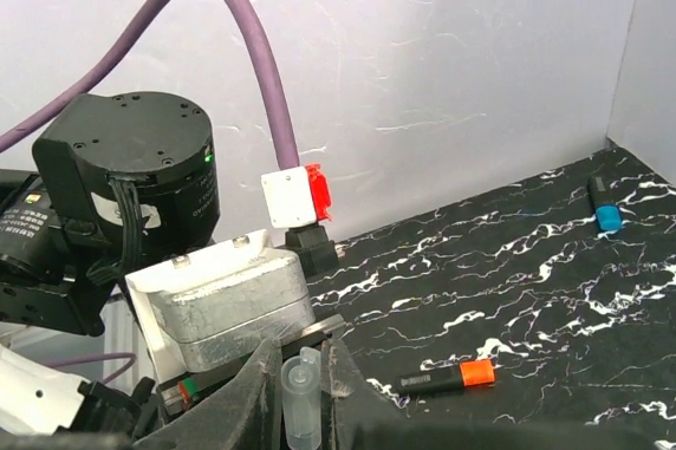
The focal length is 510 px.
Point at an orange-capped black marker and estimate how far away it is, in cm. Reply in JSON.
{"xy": [466, 375], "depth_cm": 56.6}
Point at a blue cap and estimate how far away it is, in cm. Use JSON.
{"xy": [609, 213], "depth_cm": 68.0}
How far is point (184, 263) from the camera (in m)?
0.152
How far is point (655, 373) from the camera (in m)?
0.536
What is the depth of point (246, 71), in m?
0.592
